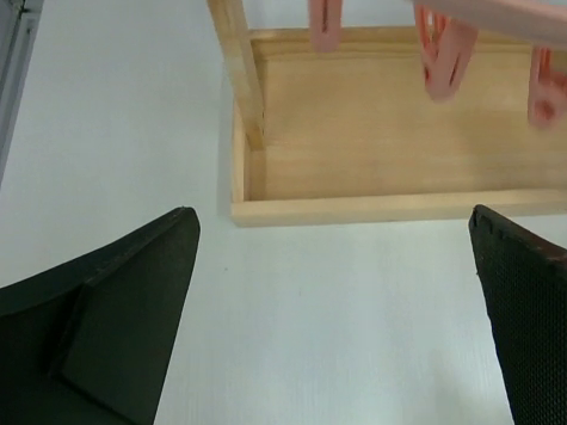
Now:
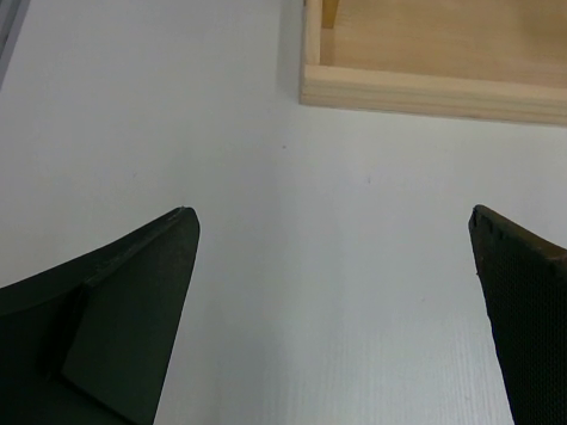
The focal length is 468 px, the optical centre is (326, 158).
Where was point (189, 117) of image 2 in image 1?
hidden
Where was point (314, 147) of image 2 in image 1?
[251, 266]
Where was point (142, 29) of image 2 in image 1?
[101, 170]
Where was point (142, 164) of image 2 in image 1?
hidden
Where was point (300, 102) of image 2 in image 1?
[237, 226]
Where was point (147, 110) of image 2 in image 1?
hidden
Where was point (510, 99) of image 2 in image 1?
[419, 209]
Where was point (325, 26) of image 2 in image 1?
[255, 152]
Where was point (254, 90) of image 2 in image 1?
[198, 217]
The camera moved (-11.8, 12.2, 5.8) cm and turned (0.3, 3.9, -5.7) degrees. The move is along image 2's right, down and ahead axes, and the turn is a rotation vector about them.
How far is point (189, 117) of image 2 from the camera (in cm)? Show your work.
Same point in image 1: hidden, so can't triangulate
Depth ~ 44.7 cm
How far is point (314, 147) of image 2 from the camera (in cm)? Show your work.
Same point in image 1: (251, 266)
Lens distortion: small
Corrected for the turn = (251, 266) rotated by (-0.3, -3.9, 5.7) degrees = (207, 260)
Parallax in y = 260 - 147 = 113 px
Pixels from centre = 260 - 158 = 102 px
Depth = (focal length * move down - pixels from centre * move ahead) / parallax = (468 * 12.2 - 102 * 5.8) / 113 = (5709.6 - 591.6) / 113 = 5118 / 113 = 45.3 cm
